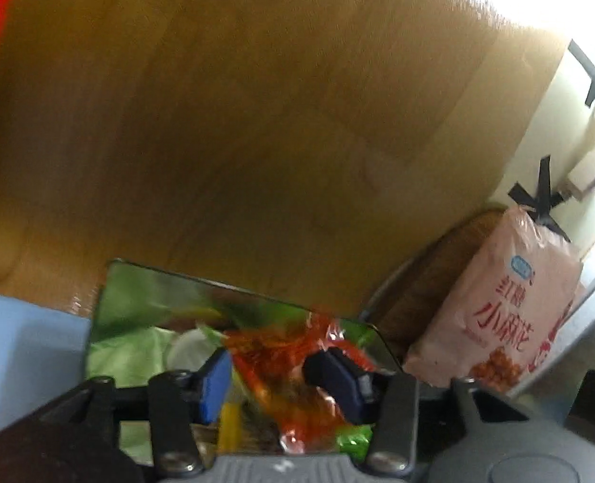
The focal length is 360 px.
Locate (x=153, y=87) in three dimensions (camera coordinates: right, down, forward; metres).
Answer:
(-0.079, -0.088, 0.174)

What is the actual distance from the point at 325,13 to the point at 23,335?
265mm

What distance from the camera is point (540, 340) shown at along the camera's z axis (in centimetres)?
33.2

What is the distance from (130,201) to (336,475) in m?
0.210

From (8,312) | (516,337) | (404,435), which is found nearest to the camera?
(404,435)

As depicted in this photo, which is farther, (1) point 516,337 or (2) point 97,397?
(1) point 516,337

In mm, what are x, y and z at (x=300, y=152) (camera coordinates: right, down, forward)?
(2, -57, 222)

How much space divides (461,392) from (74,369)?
210mm

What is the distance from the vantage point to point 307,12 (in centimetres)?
16.7

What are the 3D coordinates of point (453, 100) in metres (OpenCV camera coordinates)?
(0.108, -0.100, 0.216)

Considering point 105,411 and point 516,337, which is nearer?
point 105,411

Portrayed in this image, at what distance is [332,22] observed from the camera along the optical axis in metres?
0.173

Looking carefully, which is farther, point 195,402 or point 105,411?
point 195,402

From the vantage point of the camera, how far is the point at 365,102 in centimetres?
20.7

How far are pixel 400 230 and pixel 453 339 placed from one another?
0.127 meters

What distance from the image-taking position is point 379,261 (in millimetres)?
319

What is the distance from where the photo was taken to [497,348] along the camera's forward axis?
0.310 m

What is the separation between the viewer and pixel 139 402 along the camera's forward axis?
0.083 m

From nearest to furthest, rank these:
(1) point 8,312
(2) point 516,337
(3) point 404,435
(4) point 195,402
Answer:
(3) point 404,435, (4) point 195,402, (1) point 8,312, (2) point 516,337

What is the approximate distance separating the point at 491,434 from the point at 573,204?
0.471m

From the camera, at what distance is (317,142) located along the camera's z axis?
0.219 meters

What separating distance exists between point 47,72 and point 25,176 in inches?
2.81

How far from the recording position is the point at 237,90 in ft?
0.613
